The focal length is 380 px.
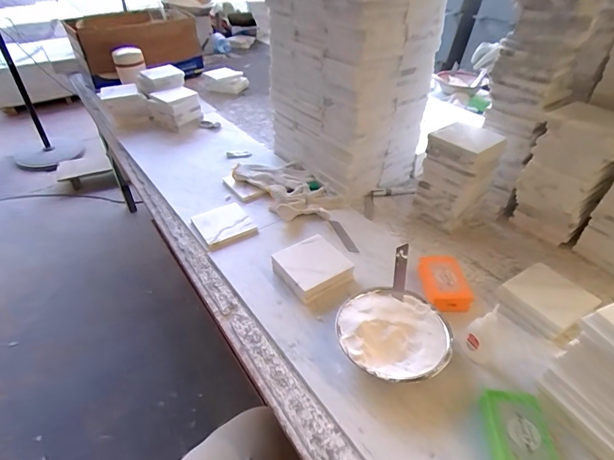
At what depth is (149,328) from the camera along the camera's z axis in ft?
5.153

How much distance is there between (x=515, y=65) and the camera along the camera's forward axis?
2.124 ft

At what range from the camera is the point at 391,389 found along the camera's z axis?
1.624ft

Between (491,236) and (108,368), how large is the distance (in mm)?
1419

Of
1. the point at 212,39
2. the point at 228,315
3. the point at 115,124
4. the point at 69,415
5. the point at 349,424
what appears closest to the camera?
the point at 349,424

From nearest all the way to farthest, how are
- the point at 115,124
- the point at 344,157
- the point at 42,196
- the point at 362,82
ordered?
the point at 362,82
the point at 344,157
the point at 115,124
the point at 42,196

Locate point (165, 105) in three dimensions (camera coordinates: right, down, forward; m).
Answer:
(-0.404, -0.355, 1.092)

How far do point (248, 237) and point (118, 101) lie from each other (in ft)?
2.288

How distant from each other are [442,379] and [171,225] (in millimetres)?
573

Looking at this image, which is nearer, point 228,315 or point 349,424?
point 349,424

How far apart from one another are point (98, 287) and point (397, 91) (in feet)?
5.451

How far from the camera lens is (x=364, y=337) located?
506mm

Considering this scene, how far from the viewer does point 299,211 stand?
0.779m

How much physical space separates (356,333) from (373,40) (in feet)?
1.588

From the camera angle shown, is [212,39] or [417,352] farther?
[212,39]

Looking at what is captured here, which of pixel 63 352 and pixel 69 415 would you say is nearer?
pixel 69 415

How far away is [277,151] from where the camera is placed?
1034mm

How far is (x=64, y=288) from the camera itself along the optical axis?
72.00 inches

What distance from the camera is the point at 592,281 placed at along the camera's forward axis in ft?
2.190

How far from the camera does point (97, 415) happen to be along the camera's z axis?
1326 mm

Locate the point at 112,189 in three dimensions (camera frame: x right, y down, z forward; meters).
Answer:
(-1.175, -0.245, 2.314)

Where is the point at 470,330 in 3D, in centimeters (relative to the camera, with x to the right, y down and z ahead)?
(22.0, 13.6, 51.8)

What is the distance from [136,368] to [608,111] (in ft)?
5.187
